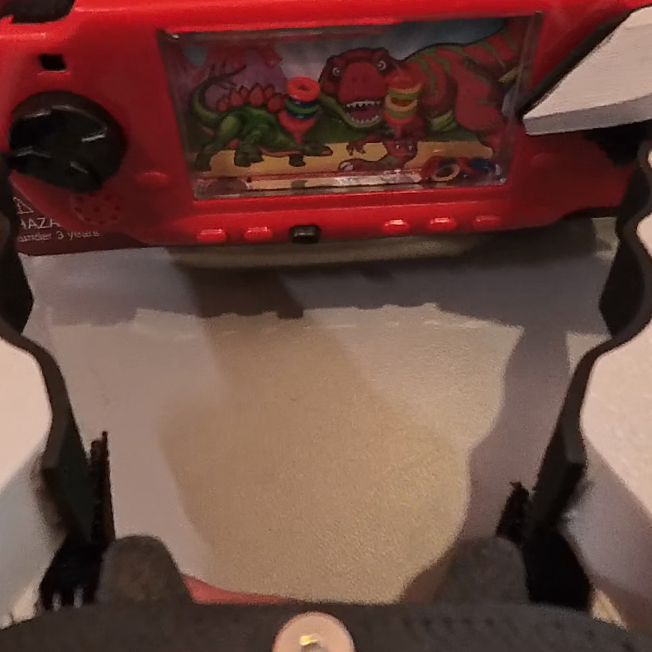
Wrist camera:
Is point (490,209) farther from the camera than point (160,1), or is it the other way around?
point (490,209)
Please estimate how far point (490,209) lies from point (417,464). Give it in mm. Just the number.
64
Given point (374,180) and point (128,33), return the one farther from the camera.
point (374,180)
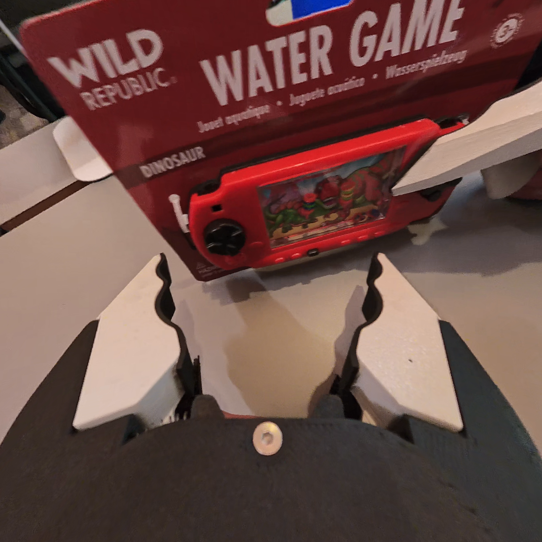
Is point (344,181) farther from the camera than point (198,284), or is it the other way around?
point (198,284)
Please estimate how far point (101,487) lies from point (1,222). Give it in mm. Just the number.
350
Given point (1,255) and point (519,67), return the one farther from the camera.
point (1,255)
